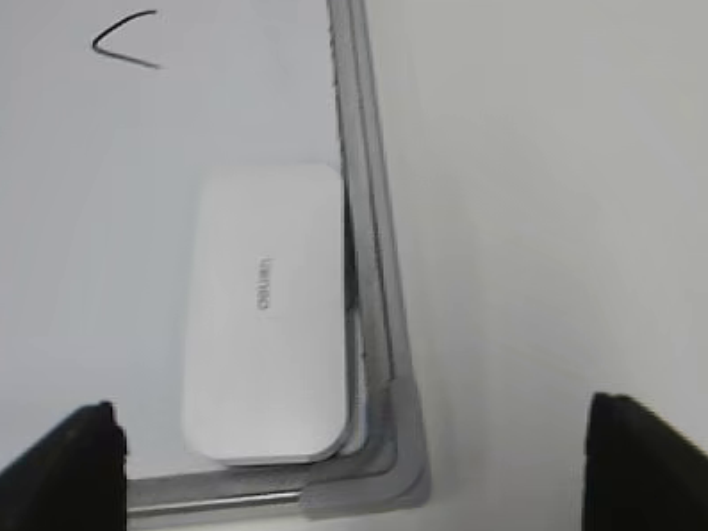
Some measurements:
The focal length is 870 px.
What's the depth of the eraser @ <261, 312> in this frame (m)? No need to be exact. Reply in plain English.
Relative to the camera, the eraser @ <261, 312> sits at a depth of 0.34 meters.

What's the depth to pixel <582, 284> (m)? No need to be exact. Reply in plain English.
The distance from the camera to pixel <582, 284> is 0.38 meters.

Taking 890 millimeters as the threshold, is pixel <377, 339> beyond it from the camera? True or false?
False

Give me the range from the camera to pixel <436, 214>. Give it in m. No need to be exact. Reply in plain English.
The depth of pixel <436, 214> is 0.41 meters.

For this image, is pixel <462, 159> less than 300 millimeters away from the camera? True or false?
False

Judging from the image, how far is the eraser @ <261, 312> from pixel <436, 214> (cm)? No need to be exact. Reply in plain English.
The distance from the eraser @ <261, 312> to pixel <436, 214> is 11 centimeters.

